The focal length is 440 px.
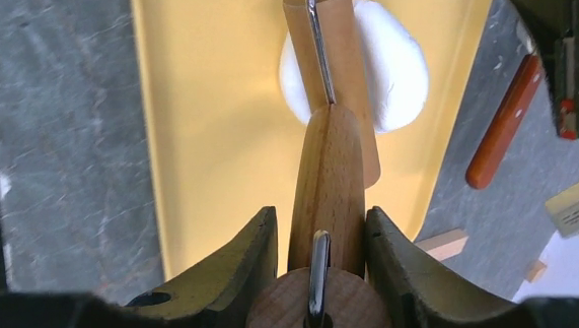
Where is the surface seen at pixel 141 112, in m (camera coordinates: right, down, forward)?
(-0.068, -0.024, 0.209)

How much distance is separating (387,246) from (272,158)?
0.17 meters

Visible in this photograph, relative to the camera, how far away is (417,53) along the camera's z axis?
8.22 inches

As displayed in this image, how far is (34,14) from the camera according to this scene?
169 mm

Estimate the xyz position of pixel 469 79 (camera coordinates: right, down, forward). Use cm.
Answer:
(14.0, -6.5, 32.9)

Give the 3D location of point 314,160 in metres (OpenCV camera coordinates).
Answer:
(0.009, -0.001, 0.150)

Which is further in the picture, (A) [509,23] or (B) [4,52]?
(A) [509,23]

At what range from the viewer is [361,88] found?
0.643 feet

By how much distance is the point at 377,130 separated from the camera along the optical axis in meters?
0.23

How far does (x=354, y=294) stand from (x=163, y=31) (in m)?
0.15

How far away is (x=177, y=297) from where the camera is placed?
0.08m

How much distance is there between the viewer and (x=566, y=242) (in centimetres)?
66.8

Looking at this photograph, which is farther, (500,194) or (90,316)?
(500,194)

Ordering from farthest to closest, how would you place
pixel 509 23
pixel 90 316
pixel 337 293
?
pixel 509 23
pixel 337 293
pixel 90 316

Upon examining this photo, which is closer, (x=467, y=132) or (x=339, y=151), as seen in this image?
(x=339, y=151)

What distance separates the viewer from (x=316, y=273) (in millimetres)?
94

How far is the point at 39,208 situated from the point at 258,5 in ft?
0.45

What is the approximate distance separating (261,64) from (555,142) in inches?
16.14

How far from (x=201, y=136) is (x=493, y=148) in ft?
0.79

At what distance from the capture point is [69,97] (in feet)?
0.63

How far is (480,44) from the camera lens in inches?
12.30

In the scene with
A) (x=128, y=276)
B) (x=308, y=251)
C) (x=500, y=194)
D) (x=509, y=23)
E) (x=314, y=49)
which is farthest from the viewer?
(x=500, y=194)

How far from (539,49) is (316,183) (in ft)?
0.55
